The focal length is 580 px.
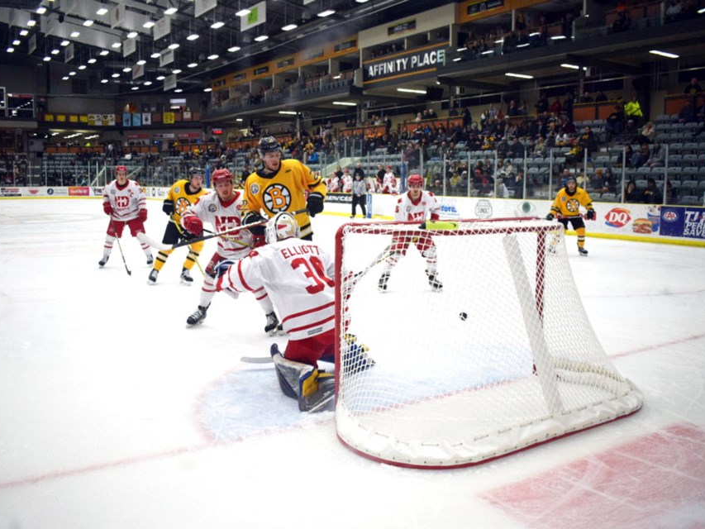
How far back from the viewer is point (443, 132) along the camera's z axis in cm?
2023

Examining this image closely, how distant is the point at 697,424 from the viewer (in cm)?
288

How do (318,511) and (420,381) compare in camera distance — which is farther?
(420,381)

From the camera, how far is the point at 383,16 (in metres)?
24.3

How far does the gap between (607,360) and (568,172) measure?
959 centimetres

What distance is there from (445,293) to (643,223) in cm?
943

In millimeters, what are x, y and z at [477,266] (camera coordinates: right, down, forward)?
(714, 12, 3315)

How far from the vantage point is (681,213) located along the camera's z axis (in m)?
10.8

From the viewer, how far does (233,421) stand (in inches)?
116

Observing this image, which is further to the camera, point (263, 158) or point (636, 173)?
point (636, 173)

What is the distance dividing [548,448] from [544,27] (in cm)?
1683

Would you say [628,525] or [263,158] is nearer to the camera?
[628,525]

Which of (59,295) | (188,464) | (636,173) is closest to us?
(188,464)

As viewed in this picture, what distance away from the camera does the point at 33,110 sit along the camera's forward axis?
3446 cm

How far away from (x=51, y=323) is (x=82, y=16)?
2125 centimetres

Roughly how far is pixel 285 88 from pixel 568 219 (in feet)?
73.6

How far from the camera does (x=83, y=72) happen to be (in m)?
38.4

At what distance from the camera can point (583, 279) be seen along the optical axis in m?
7.14

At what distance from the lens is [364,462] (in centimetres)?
251

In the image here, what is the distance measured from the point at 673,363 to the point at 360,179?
12.2 meters

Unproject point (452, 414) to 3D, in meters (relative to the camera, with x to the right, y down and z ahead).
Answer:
(0.50, 0.76, 2.92)

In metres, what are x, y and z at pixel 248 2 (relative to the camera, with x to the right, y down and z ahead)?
(-4.26, -10.68, 23.54)

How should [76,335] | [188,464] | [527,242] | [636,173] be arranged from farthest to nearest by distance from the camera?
[636,173], [76,335], [527,242], [188,464]
